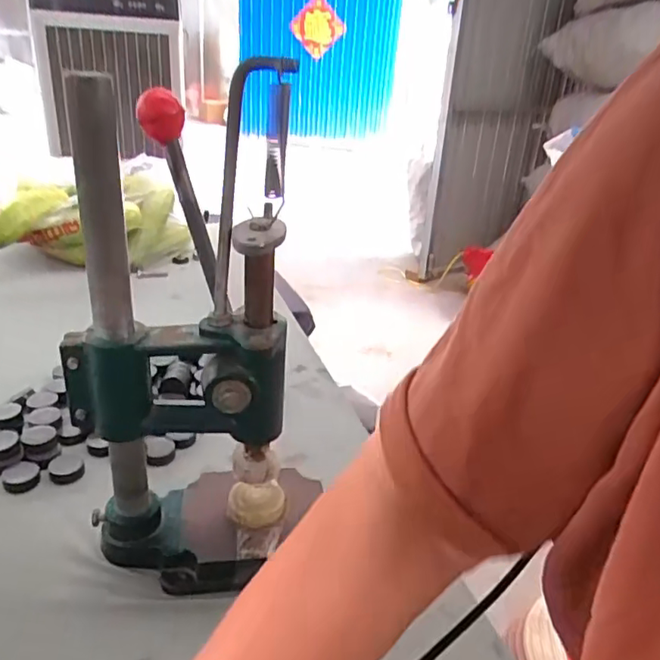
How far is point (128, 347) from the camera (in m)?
0.382
